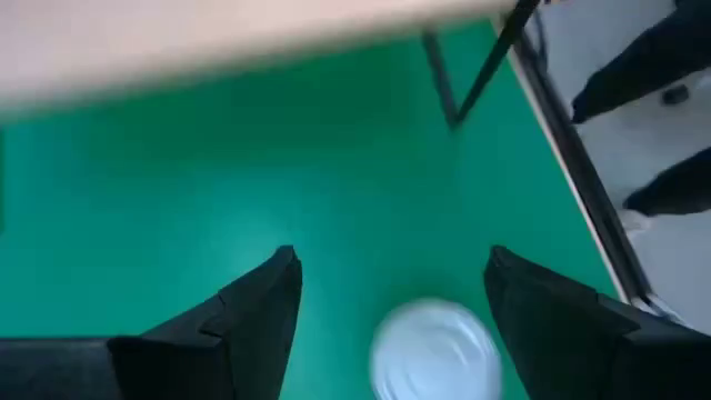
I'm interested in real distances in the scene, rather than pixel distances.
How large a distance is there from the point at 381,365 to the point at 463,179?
0.530 feet

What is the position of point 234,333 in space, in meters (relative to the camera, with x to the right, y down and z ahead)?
(-0.021, 0.022, 0.062)

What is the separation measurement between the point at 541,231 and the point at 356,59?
0.730 ft

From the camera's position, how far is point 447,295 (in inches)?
11.18

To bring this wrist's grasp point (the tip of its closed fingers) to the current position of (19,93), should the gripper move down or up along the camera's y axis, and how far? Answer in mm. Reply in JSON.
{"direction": "up", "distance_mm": 69}

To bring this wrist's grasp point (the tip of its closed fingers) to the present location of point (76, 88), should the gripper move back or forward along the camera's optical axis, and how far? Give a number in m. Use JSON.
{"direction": "forward", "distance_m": 0.054}

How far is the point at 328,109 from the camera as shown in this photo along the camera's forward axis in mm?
325

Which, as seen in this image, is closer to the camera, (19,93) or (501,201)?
(19,93)

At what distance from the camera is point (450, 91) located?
322 mm

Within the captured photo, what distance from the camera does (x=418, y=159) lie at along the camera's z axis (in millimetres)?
310

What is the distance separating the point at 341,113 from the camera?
0.323 m

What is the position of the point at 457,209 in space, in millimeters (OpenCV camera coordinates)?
(81, 5, 299)

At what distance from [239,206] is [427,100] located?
0.189 metres

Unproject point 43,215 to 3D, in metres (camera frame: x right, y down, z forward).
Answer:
(-0.277, 0.010, 0.313)

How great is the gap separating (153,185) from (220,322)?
0.300m

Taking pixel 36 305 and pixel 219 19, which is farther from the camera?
pixel 36 305

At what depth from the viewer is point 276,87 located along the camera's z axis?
332 millimetres

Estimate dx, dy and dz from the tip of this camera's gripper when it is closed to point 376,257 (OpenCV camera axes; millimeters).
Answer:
(4, 24, 184)

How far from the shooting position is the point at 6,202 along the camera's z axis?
31.6cm

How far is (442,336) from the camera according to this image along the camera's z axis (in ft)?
0.778

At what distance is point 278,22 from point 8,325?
33.5 cm

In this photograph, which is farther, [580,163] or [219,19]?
[580,163]

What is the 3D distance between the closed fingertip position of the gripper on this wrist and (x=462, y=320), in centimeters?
16.1

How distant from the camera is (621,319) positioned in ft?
0.203

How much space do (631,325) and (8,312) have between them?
16.31 inches
